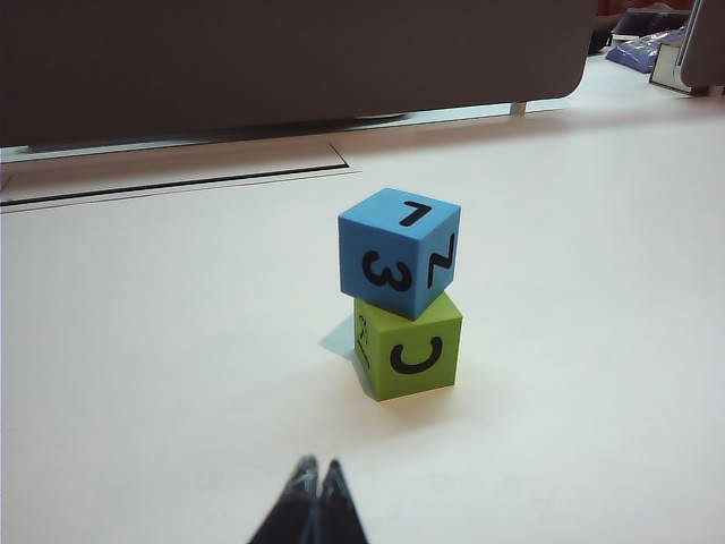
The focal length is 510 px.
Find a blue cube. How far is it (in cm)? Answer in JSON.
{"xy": [399, 237], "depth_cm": 26.0}
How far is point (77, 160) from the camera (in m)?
0.634
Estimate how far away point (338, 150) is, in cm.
67.0
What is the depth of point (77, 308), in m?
0.377
